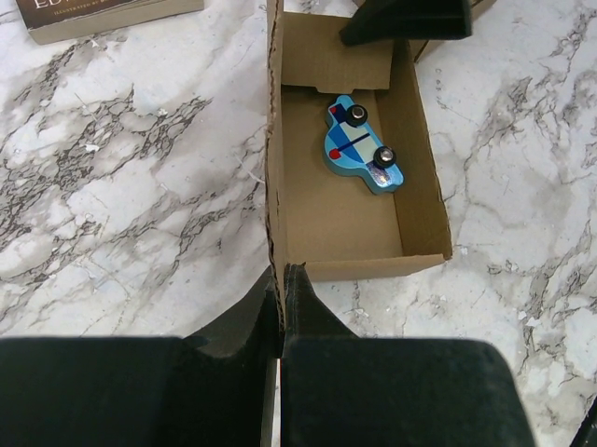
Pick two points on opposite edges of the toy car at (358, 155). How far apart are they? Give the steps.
Actual span: about 7.4 cm
Edge pixels: (328, 109), (383, 192)
Apparent span = sqrt((383 - 328)^2 + (192 - 109)^2) = 100 px
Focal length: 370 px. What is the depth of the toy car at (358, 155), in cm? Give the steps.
Depth = focal length * actual span / apparent span = 370 * 7.4 / 100 = 27.4 cm
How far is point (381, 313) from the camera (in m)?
0.266
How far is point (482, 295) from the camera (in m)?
0.285
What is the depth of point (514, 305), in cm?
28.9
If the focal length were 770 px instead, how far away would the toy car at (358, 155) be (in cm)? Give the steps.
Depth = focal length * actual span / apparent span = 770 * 7.4 / 100 = 57.0 cm
